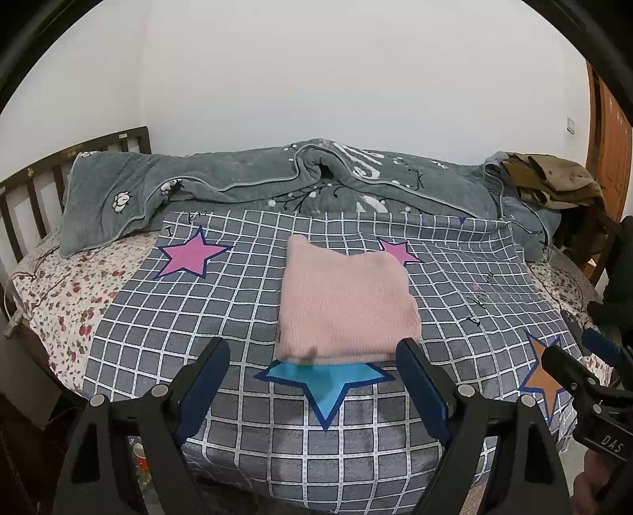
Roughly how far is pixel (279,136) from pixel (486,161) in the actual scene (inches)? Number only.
31.5
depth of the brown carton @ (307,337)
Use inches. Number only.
No brown carton in this image.
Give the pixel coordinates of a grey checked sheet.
(245,396)
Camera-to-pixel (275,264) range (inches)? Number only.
19.3
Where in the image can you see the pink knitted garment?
(344,301)
